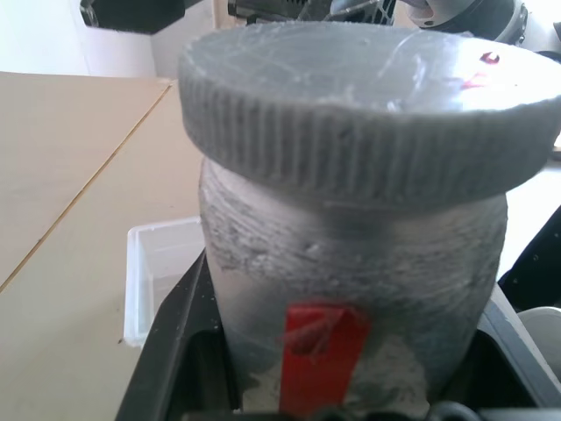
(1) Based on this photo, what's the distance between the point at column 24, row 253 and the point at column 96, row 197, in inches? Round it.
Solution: ~4 in.
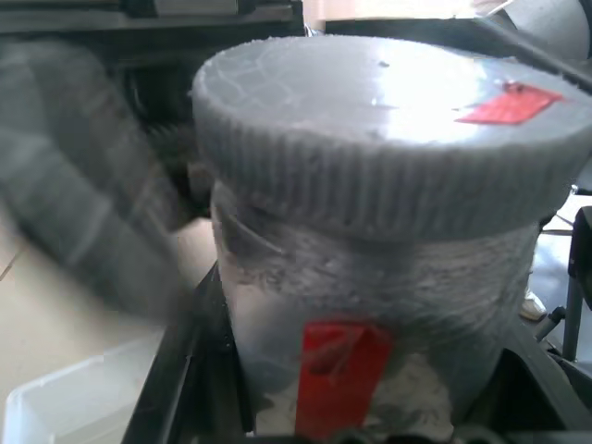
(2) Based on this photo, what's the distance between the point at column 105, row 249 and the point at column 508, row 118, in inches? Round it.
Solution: ~3 in.
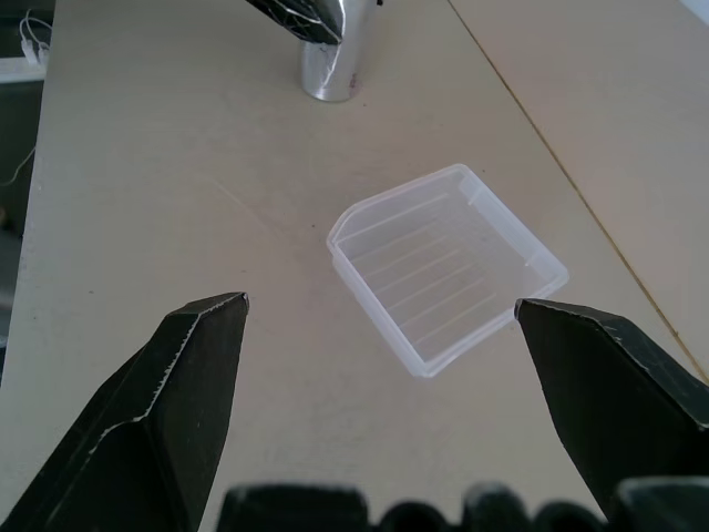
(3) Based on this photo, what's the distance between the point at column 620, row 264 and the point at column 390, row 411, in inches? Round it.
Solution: ~9 in.
